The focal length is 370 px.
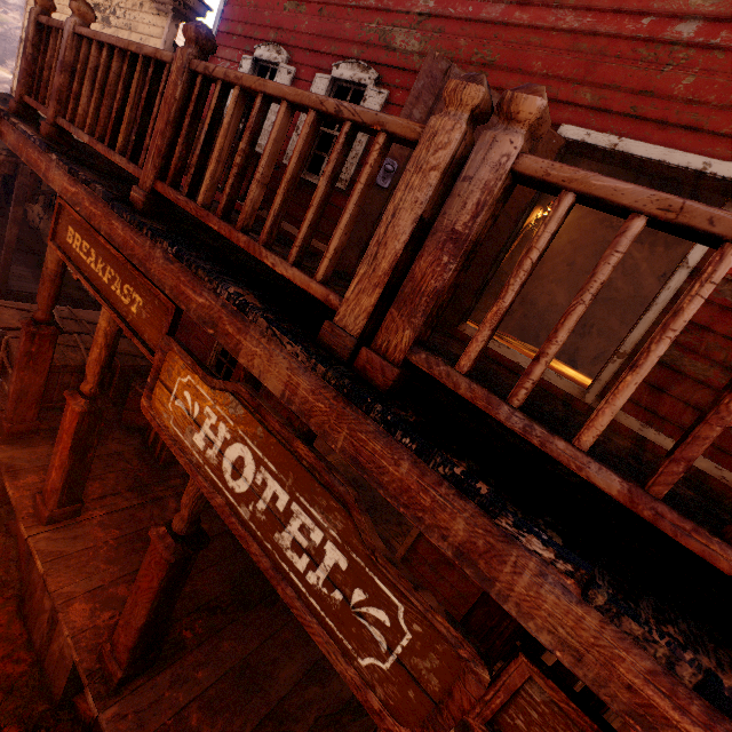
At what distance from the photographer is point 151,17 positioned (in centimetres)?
808

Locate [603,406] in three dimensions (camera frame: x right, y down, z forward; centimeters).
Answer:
(69, 12, 106)

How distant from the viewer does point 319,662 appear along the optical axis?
4219mm

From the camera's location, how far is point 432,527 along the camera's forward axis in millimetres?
1162

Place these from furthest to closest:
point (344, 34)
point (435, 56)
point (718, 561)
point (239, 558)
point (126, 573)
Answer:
point (344, 34)
point (239, 558)
point (126, 573)
point (435, 56)
point (718, 561)

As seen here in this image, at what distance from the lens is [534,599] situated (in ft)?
3.30

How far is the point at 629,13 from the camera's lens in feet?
11.7

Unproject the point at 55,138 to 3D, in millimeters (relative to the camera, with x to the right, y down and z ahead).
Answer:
(-2757, -2016, 3250)

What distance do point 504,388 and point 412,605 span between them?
1.92 m

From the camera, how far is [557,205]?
1127 millimetres

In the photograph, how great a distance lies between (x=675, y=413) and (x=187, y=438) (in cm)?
406

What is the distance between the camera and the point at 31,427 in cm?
508

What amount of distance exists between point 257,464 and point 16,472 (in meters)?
4.92

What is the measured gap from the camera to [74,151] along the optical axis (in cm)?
326

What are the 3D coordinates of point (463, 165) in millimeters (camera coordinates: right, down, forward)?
(367, -752, 1372)

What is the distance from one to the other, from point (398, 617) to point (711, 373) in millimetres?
3656

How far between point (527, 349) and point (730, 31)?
510 centimetres

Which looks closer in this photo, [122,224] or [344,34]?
[122,224]

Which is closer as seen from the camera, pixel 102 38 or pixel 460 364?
pixel 460 364

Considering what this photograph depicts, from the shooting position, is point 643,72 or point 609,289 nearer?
point 643,72

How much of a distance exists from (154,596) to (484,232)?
3.58m

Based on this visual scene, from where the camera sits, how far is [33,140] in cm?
299

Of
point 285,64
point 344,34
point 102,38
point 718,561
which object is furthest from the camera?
point 285,64
